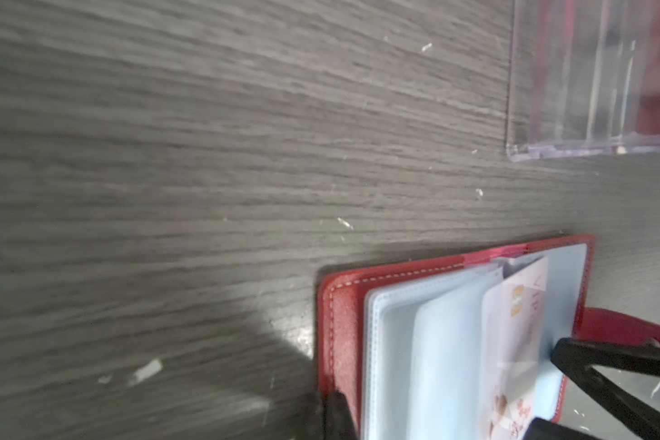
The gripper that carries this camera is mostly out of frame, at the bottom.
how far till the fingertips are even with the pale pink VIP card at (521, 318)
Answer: 0.043 m ahead.
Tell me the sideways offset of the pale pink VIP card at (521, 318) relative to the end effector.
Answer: Looks like 0.091 m to the right.
